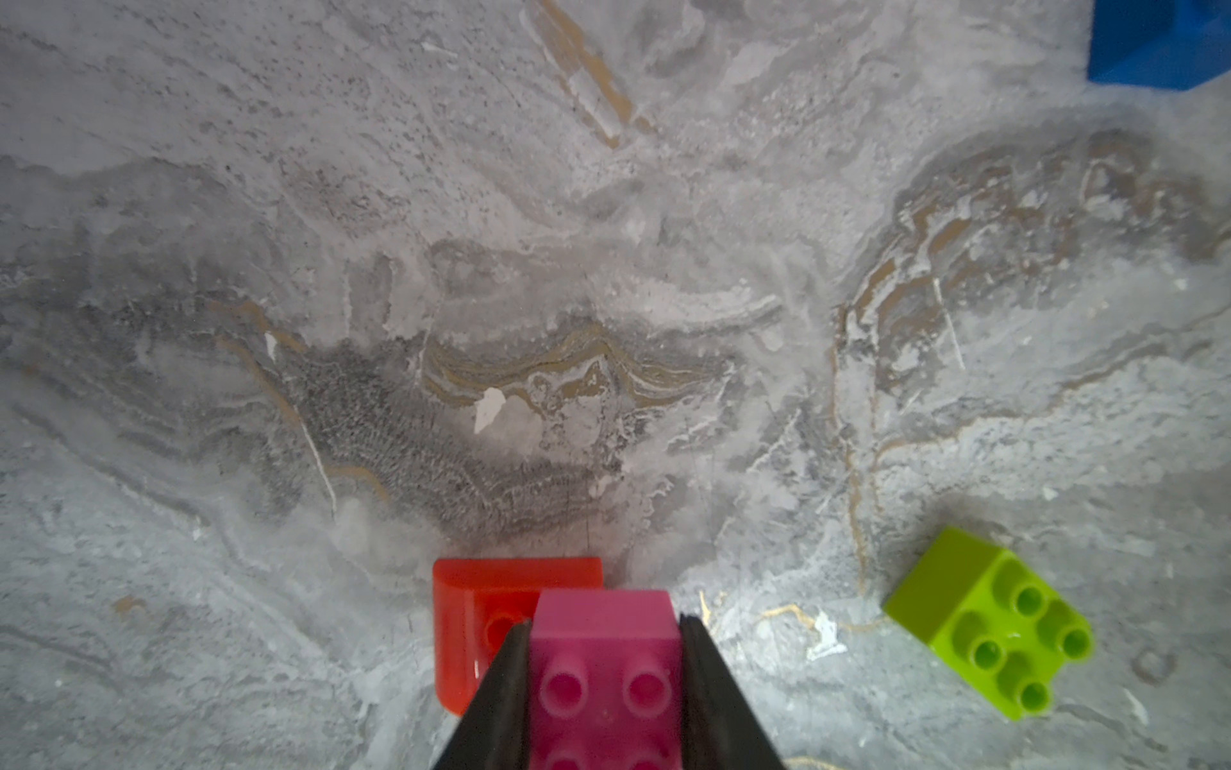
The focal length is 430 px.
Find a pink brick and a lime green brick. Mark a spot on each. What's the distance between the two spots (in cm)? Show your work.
Pink brick: pixel (604, 637), depth ~ 7.8 cm
Lime green brick: pixel (972, 602), depth ~ 11.0 cm
Offset across the image ~ 9.4 cm
Depth offset = 11.0 - 7.8 = 3.2 cm
Distance = sqrt(offset across the image**2 + depth offset**2) = sqrt(9.4**2 + 3.2**2) = 9.9 cm
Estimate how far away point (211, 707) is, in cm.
12.2
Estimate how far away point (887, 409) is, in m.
0.125
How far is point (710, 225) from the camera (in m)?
0.120
